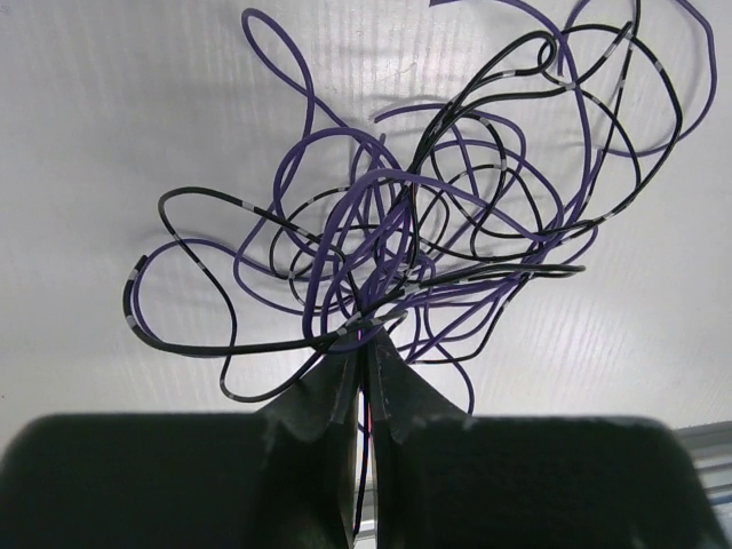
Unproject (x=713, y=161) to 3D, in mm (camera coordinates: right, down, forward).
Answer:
(159, -55, 205)

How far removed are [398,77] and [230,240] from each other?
0.285 feet

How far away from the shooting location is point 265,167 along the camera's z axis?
163 millimetres

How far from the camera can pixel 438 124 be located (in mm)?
167

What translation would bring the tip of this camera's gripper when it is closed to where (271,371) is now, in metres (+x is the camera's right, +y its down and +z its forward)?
(-0.044, 0.025, 0.060)

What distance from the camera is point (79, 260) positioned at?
0.541 ft

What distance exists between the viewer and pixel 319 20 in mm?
144

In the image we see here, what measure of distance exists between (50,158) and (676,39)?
233mm

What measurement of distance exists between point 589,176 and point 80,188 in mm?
198

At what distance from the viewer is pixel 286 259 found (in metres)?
0.183

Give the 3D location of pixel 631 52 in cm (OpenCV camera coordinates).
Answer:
(10.2, -8.9, 17.1)

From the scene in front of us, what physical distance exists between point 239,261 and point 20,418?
0.122 meters

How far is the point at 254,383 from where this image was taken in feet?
0.693

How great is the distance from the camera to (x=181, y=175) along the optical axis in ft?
0.519

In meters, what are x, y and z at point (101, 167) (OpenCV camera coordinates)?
(-0.091, -0.039, 0.151)

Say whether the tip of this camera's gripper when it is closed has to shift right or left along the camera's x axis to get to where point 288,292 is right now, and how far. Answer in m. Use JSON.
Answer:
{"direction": "left", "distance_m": 0.032}

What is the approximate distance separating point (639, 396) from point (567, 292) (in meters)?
0.115

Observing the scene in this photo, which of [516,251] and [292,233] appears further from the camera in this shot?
[516,251]

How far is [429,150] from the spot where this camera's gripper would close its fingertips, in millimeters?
72

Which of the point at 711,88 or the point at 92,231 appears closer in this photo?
the point at 92,231

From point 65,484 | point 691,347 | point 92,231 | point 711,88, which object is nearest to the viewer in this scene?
point 65,484

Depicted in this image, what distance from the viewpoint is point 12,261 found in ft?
0.524

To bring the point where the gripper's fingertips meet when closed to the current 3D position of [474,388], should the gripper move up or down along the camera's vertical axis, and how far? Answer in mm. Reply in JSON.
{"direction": "down", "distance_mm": 41}

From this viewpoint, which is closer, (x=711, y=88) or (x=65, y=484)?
(x=65, y=484)

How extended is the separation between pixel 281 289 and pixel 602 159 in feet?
0.485

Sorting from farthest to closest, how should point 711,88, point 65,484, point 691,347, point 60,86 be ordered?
point 691,347 > point 711,88 > point 60,86 > point 65,484

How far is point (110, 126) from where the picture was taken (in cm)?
14.6
